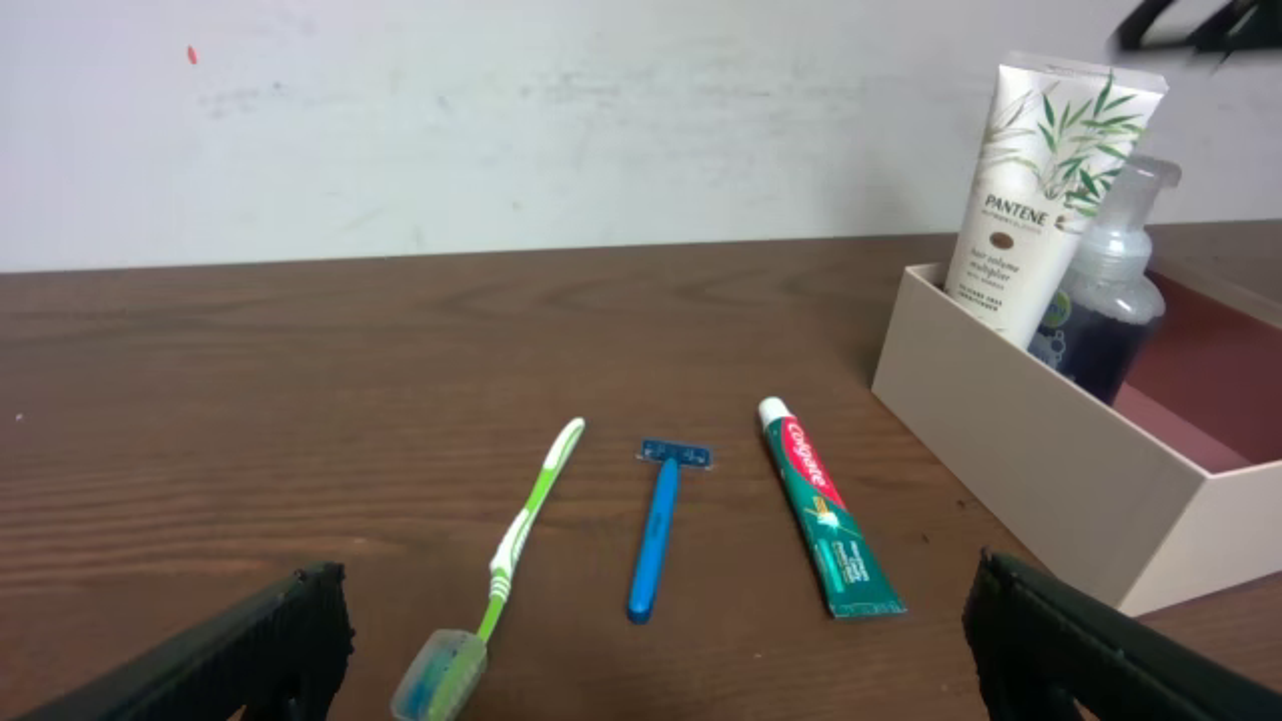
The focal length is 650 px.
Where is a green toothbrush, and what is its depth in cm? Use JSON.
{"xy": [447, 667], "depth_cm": 24.7}
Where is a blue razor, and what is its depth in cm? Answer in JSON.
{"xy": [662, 451], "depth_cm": 36.6}
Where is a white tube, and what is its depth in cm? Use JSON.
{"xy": [1070, 113], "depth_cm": 29.3}
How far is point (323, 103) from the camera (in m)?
0.508
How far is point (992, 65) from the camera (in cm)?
60.1
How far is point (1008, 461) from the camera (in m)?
0.328
